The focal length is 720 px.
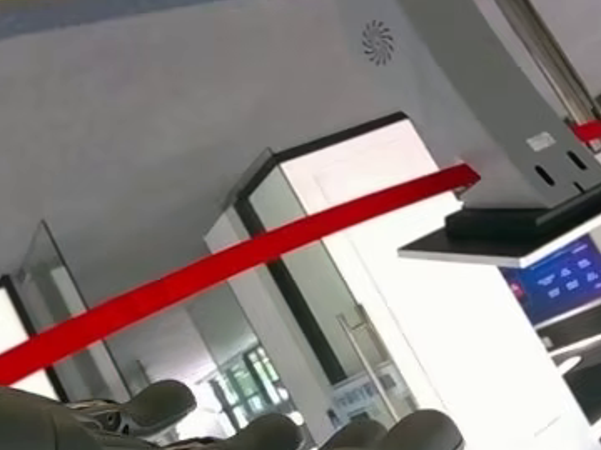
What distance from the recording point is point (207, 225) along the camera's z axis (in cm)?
403.2

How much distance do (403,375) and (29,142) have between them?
1954 mm

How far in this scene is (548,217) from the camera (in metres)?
1.28

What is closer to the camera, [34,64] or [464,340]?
[34,64]

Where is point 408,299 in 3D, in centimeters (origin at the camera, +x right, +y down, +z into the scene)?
(51.6, 36.1, 346.8)

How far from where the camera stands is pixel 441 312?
11.573 feet

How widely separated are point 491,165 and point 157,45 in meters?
1.19

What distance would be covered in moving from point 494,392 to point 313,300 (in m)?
1.00

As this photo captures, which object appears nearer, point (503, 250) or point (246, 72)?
point (503, 250)

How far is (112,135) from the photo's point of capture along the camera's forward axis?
8.262 ft

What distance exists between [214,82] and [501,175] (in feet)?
4.76

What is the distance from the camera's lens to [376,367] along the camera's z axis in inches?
135.42

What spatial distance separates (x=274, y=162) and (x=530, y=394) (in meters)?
1.72

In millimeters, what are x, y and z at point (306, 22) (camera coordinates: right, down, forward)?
(18, -701, 2536)

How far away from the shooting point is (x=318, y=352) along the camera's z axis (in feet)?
12.52

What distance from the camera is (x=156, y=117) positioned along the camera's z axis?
257.4cm

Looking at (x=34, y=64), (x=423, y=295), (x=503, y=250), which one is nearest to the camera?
(x=503, y=250)

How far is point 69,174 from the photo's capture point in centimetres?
260.1

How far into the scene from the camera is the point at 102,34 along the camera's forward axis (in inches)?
77.69

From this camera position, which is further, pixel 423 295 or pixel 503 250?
pixel 423 295

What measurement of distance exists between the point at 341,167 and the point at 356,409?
1.25 meters

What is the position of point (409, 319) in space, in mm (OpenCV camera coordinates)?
(519, 453, 3429)

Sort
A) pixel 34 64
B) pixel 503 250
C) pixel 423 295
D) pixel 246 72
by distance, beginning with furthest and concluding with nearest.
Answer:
pixel 423 295, pixel 246 72, pixel 34 64, pixel 503 250
